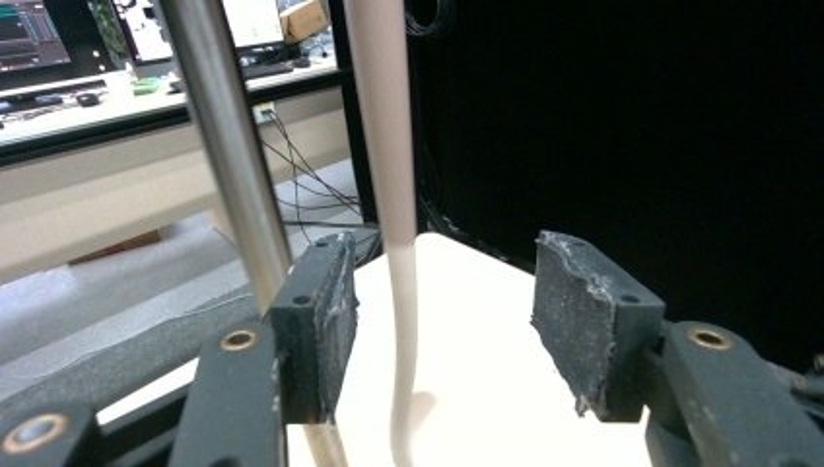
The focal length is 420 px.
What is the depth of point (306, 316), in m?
0.074
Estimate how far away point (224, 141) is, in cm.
13.0
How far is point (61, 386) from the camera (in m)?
1.375
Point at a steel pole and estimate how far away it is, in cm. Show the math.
Location: (228, 146)
Edge pixels: (209, 157), (258, 143)
Size in the image = √((258 − 209)² + (157 − 143)²) = 51 px
Real size ≈ 1.5 cm
Distance = focal length × real size / size in the image = 420 × 1.5 / 51 = 12.4 cm
